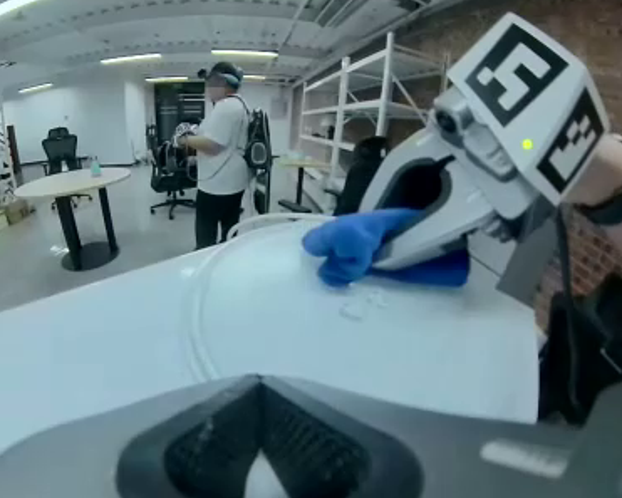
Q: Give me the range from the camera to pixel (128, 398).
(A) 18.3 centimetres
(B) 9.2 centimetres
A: (B) 9.2 centimetres
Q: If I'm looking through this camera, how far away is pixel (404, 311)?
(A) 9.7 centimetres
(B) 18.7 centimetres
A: (B) 18.7 centimetres
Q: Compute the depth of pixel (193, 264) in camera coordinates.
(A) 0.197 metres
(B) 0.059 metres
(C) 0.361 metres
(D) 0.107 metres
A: (A) 0.197 metres
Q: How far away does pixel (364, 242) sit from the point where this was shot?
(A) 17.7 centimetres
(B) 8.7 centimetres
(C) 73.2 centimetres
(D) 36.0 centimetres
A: (A) 17.7 centimetres
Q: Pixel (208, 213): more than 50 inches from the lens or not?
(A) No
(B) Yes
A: (B) Yes
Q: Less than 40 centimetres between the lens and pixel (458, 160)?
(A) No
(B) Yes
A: (B) Yes
